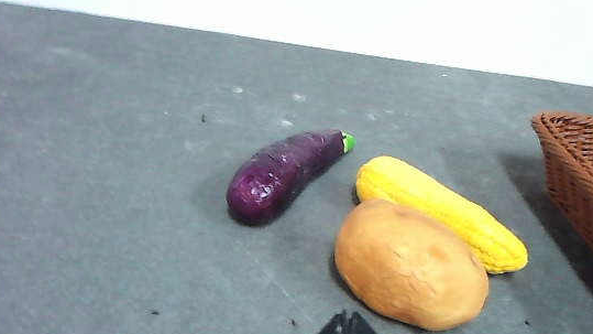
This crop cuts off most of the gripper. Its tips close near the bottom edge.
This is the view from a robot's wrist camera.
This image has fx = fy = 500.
The sideways correction needed to align the end effector with the bumpy yellow vegetable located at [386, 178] is 2.8 centimeters to the right.
With the gripper as reference, the purple eggplant sits to the left.
